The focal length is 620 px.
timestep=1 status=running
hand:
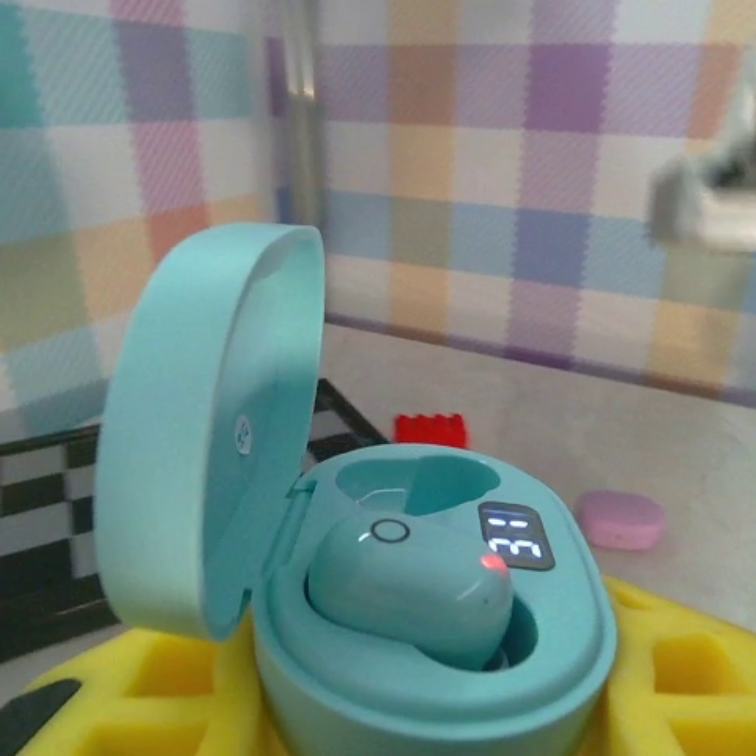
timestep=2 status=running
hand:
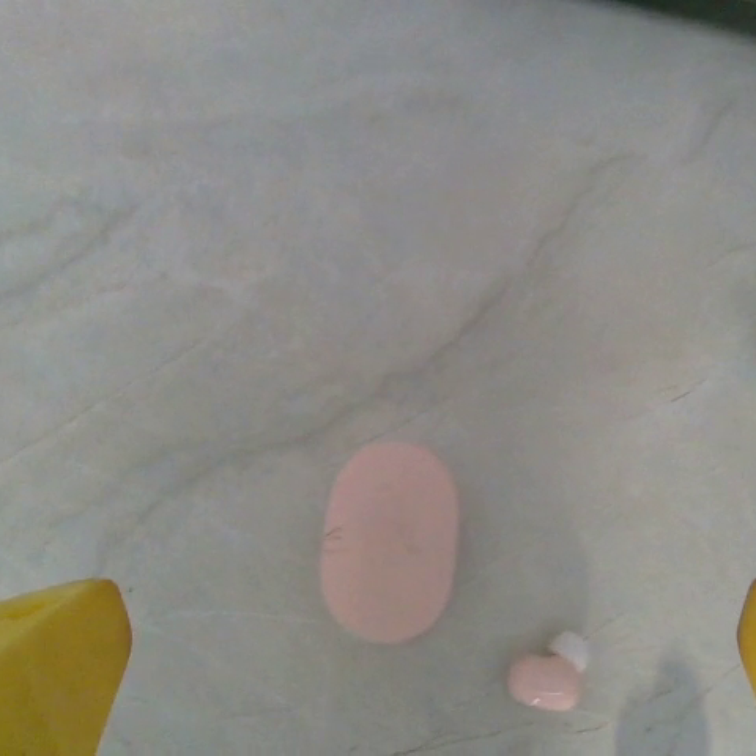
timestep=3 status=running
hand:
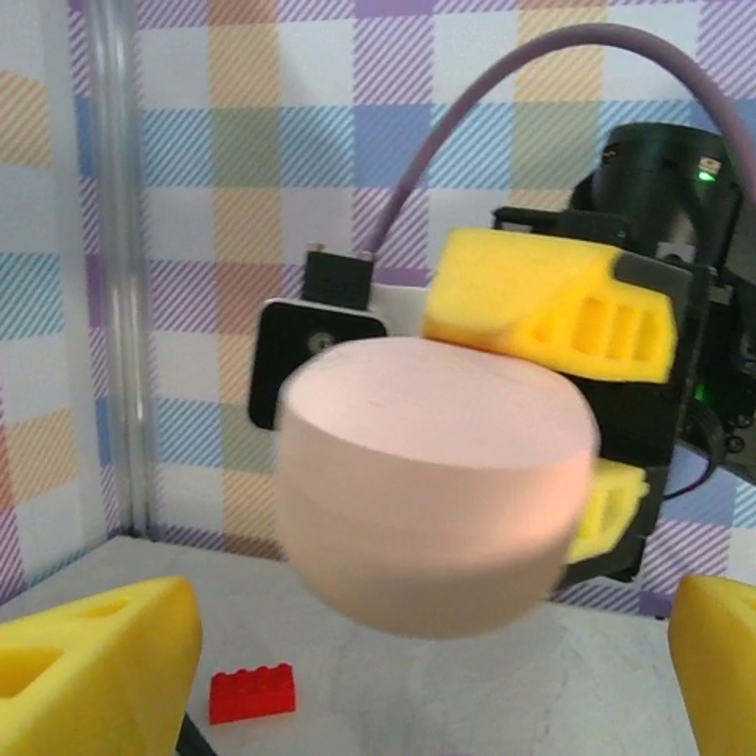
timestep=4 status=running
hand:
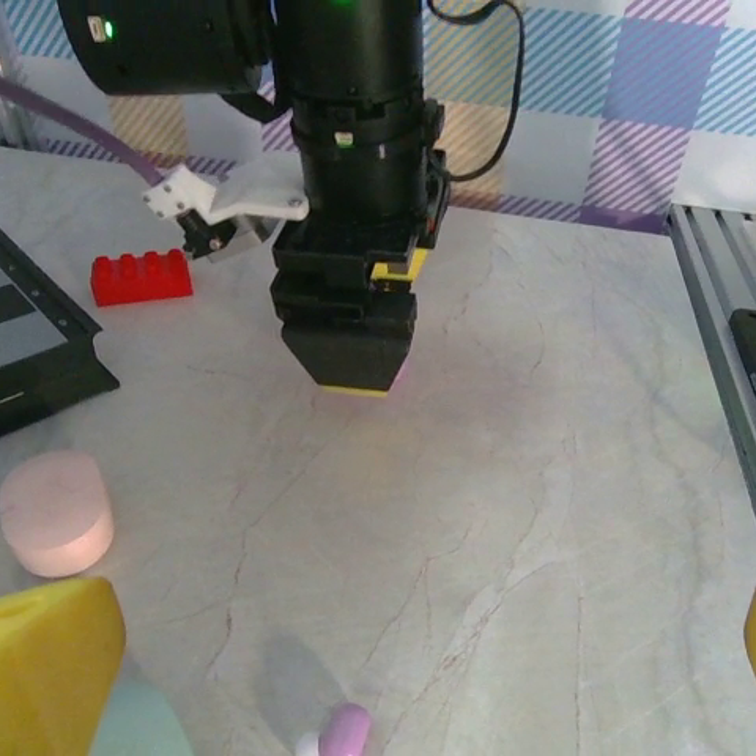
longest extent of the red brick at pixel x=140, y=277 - 65 millimetres
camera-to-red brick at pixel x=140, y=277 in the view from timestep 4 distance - 426 millimetres
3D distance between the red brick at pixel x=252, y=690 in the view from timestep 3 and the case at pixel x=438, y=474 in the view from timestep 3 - 489 millimetres
